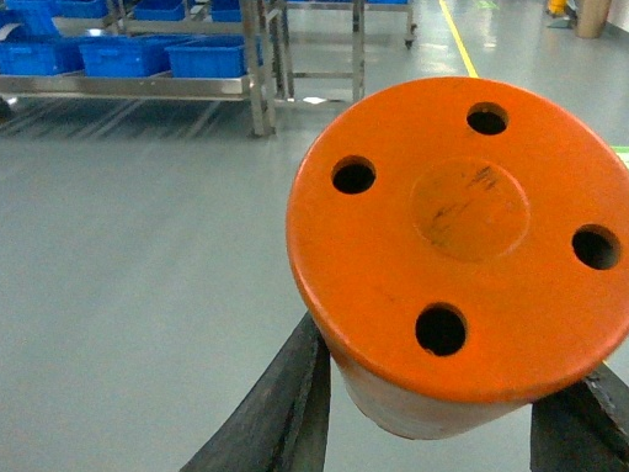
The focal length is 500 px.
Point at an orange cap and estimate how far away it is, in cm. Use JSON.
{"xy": [468, 252], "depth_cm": 6.2}
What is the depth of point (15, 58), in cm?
238.9
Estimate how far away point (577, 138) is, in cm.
6.8
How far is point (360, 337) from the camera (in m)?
0.060
